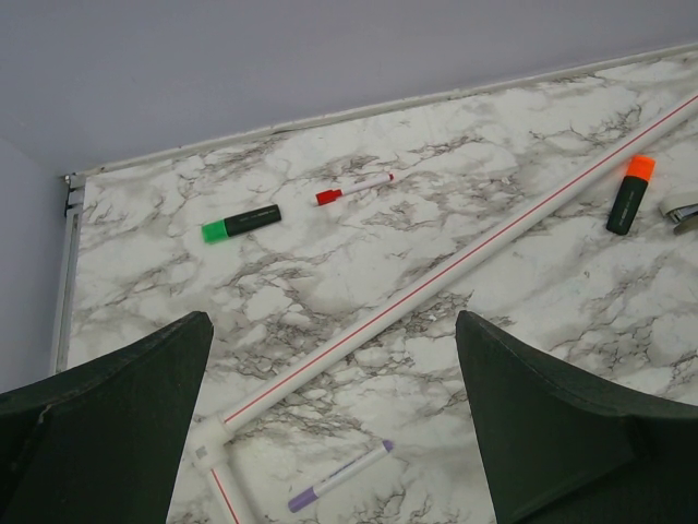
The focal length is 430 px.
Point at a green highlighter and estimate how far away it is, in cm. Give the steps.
Pixel: (238, 224)
Edges: (203, 236), (279, 210)
Span in pixels = √((279 - 203)² + (236 - 210)²) = 80 px
Physical span ≈ 10.5 cm
Distance = focal length × physical span / span in pixels = 430 × 10.5 / 80 = 56.4 cm
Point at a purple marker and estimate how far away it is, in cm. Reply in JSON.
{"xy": [366, 459], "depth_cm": 44.6}
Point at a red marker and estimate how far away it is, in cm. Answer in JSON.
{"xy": [331, 195], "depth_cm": 56.1}
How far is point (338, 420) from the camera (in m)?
0.47
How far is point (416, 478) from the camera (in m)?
0.44
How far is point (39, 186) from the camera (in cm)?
61.9
